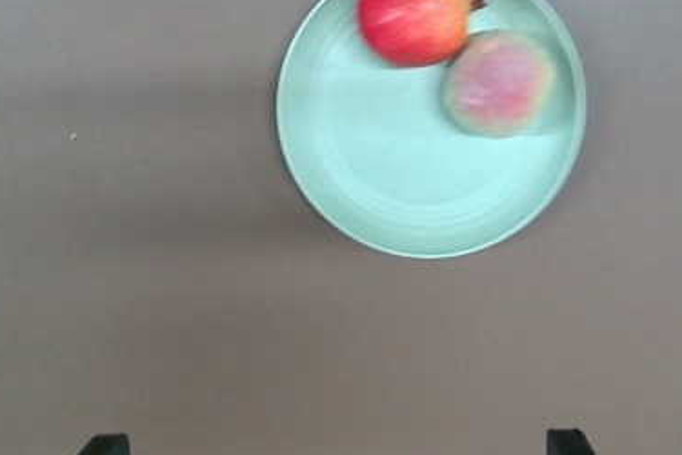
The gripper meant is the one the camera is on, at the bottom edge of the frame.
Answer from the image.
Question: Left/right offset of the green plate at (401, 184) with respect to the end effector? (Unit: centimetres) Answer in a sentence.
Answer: The left-right offset of the green plate at (401, 184) with respect to the end effector is 2.6 cm to the right.

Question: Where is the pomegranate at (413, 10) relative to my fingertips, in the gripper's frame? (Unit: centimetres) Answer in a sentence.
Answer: In the end effector's own frame, reaching the pomegranate at (413, 10) takes a move of 3.1 cm to the right, 13.9 cm up and 30.9 cm forward.

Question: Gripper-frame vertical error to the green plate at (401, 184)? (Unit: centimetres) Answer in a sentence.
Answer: According to the wrist camera, the green plate at (401, 184) sits relative to the claw's center line at 1.6 cm up.

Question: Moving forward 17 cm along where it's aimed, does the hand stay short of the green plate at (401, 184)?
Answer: Yes

